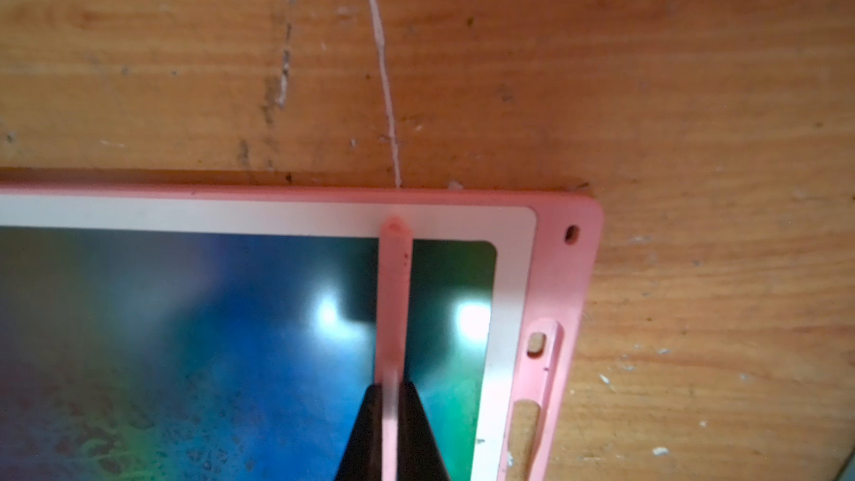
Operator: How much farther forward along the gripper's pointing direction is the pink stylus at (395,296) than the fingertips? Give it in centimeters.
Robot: 0.8
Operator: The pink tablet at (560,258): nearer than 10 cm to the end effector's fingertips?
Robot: yep
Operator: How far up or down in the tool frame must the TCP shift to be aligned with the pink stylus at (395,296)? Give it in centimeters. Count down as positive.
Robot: -3.1
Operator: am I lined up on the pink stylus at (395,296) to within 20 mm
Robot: nope
